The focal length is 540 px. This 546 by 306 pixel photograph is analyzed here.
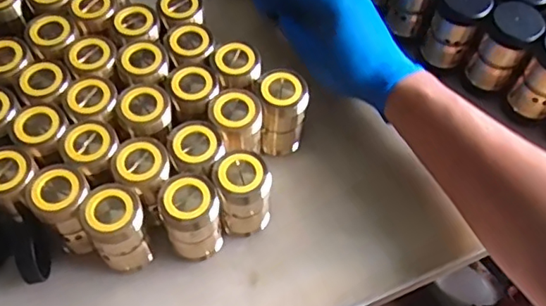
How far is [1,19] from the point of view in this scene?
465 mm

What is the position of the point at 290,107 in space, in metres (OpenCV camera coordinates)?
(0.014, -0.036, 0.434)

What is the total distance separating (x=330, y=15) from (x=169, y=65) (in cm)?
13.7

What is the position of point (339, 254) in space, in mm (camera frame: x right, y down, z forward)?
(53, 81, 434)

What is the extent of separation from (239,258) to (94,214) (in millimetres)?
122

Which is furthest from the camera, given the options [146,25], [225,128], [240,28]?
[240,28]

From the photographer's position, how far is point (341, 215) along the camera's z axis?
453 mm

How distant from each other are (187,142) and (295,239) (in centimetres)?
12.0

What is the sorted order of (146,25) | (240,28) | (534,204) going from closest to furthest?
(534,204)
(146,25)
(240,28)

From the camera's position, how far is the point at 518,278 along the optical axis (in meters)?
0.387

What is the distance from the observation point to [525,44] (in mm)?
449

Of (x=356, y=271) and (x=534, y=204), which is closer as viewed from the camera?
(x=534, y=204)

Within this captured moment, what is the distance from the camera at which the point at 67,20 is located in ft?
1.483

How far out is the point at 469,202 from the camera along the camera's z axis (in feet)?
1.331

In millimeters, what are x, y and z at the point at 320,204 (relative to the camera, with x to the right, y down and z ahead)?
(40, 43, 458)

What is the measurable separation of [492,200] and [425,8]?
21.1 cm

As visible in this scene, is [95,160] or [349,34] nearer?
[95,160]

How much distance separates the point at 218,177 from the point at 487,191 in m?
0.191

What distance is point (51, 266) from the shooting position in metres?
0.415

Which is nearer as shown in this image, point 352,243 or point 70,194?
point 70,194

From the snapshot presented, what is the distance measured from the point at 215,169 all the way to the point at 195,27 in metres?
0.134

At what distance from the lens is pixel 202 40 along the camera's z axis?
0.445m

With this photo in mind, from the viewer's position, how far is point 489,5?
1.514ft
